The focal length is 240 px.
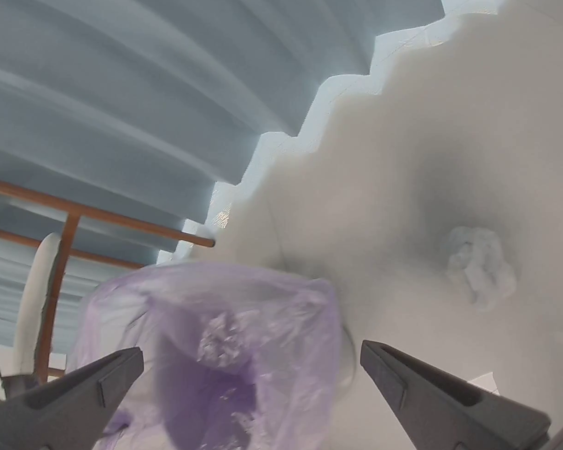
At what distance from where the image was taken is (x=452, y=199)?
0.325 meters

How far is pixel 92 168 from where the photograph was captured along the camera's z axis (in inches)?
17.75

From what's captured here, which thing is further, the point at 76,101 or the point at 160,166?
the point at 160,166

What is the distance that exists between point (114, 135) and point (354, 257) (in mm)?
600

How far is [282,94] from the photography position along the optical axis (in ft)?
1.525

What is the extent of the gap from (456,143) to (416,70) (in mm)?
202

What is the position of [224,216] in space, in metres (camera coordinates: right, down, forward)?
(-0.168, -0.026, 0.694)

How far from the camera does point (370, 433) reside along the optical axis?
28.1 centimetres

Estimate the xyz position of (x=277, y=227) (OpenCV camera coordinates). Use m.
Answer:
(-0.009, 0.006, 0.544)

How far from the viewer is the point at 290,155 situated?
1.924 ft

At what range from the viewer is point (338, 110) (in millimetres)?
525

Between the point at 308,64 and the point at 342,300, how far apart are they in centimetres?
49.3

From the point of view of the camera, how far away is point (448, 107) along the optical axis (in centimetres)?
35.7

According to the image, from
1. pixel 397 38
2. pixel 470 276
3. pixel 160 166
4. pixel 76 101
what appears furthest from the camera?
pixel 160 166

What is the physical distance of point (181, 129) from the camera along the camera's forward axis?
471mm

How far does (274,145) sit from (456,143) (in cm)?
43.4

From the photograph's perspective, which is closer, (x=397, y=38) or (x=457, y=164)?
(x=457, y=164)

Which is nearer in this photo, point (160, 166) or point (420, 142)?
point (420, 142)

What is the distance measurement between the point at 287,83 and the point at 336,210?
285 mm

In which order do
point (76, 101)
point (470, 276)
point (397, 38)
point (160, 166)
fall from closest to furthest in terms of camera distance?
point (470, 276) < point (76, 101) < point (397, 38) < point (160, 166)

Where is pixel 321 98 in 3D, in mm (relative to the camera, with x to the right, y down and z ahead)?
(102, -308, 547)

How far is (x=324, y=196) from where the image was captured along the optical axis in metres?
0.485

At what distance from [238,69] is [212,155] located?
0.215 m
